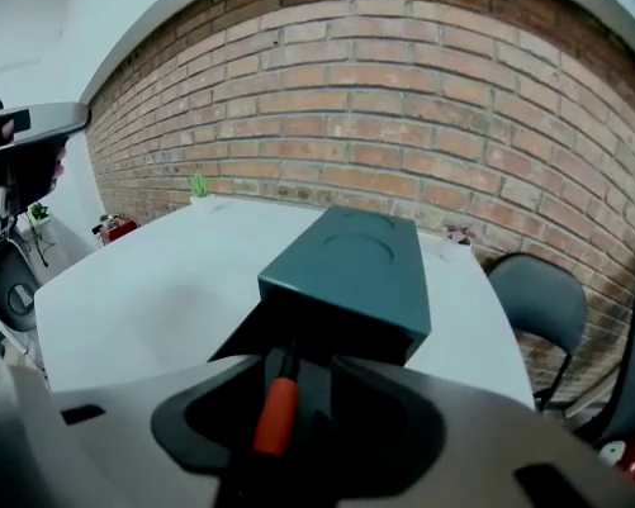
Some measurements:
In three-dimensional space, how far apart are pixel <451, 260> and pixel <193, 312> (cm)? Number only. 45.0
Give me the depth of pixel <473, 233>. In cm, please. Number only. 30.4
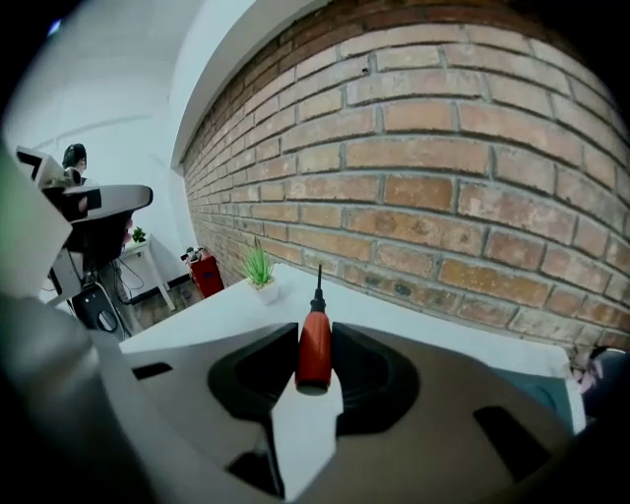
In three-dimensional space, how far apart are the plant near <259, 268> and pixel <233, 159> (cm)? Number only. 47.6
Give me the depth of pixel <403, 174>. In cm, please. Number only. 19.7
